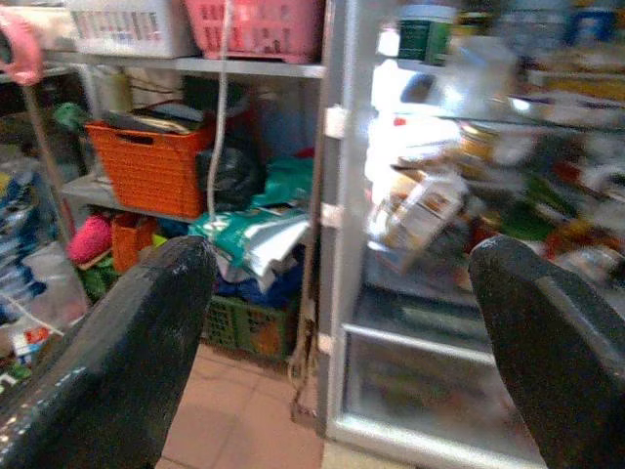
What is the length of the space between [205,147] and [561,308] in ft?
2.776

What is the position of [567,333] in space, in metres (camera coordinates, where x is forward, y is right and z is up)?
(0.064, 0.042, -0.017)

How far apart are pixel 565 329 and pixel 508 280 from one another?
0.70 inches

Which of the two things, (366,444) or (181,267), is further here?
(366,444)

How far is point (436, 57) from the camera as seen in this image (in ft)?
1.912

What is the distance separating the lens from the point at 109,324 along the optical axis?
2.42 inches

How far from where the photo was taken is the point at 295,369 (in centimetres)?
104.6

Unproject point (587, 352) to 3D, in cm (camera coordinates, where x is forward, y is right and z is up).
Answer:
(6.0, 4.2, -1.9)

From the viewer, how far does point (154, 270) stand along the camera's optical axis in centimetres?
7.5

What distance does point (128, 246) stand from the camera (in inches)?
38.42

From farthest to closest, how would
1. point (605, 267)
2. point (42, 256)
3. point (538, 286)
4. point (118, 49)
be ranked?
point (42, 256) > point (118, 49) > point (605, 267) > point (538, 286)

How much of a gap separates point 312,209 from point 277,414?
514mm

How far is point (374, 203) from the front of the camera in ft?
2.485

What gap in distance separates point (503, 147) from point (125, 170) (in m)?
0.785

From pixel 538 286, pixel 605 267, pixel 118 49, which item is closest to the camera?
pixel 538 286

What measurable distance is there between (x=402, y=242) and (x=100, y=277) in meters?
0.809

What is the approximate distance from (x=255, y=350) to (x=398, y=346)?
1.526ft

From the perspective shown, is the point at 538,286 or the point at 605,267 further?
the point at 605,267

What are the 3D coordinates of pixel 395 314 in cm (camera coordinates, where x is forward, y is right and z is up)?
(73.9, 15.4, -15.8)

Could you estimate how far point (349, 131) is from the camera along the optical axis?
0.544m

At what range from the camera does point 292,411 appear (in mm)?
948

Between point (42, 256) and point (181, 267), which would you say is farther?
point (42, 256)

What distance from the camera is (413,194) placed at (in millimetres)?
699
